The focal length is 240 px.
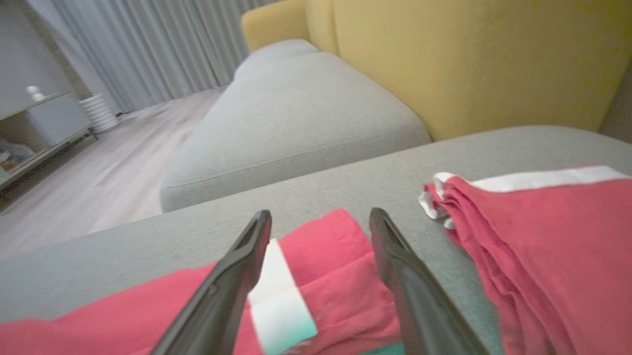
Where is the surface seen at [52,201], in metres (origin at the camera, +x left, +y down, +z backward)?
(1.609, 0.027, -1.413)

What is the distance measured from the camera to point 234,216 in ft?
0.87

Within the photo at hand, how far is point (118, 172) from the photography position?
152.9 cm

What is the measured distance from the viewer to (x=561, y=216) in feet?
0.46

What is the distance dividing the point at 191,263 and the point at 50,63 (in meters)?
3.56

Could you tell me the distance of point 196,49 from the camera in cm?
292.7

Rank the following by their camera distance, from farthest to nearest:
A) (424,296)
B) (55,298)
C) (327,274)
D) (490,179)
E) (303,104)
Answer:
(303,104) → (55,298) → (490,179) → (327,274) → (424,296)

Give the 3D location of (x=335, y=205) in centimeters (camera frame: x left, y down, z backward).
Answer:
(-1.9, 0.9, -23.7)

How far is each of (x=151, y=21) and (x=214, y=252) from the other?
372.0cm

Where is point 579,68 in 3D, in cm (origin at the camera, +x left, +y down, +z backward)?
(-40.6, -19.9, -35.0)

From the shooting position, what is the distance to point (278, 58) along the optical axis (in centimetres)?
149.0

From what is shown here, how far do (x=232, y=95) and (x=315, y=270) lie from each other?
83.0cm

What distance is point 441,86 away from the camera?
432mm

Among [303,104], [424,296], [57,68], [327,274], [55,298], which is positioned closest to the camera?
[424,296]

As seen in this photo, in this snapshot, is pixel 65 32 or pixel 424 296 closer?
pixel 424 296

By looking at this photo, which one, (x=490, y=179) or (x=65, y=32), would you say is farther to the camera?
(x=65, y=32)

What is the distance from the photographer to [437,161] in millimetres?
275

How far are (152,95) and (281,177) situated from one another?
3.65m

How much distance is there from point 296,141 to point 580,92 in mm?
482

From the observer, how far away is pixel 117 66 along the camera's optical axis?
2905mm

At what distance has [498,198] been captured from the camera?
0.15 meters

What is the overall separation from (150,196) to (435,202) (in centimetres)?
132.6
